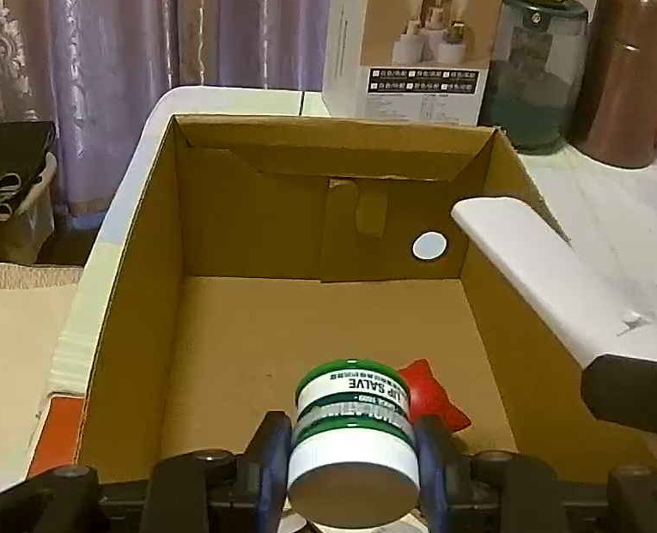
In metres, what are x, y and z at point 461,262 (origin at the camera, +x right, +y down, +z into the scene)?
(0.098, -0.003, 0.468)

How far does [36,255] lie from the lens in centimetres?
150.0

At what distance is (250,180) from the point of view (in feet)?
1.361

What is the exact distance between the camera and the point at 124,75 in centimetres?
153.9

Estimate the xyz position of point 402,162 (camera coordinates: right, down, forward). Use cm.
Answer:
(4.7, -6.7, 40.8)

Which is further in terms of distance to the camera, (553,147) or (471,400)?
(553,147)

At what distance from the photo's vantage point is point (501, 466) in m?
0.103

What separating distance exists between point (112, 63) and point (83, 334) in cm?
129.9

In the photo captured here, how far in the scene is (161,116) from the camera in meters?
0.658

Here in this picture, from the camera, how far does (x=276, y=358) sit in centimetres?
40.8

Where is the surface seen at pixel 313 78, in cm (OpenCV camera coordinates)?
(-3.8, -45.8, 152.0)

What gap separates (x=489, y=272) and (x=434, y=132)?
10.0 cm

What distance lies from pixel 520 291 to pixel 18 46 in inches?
64.86

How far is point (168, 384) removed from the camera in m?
0.382

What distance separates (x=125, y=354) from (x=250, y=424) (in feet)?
0.382

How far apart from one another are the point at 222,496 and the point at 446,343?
338mm

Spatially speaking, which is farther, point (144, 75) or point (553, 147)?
point (144, 75)

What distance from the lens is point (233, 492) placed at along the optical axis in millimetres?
106

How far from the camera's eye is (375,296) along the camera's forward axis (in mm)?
460

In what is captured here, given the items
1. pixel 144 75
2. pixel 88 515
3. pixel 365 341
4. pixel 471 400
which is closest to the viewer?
pixel 88 515

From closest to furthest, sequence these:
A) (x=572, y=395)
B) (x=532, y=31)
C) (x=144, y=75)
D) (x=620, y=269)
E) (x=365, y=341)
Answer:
(x=572, y=395) → (x=365, y=341) → (x=620, y=269) → (x=532, y=31) → (x=144, y=75)

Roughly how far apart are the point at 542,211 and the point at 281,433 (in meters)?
0.245

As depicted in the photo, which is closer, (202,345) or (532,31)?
(202,345)
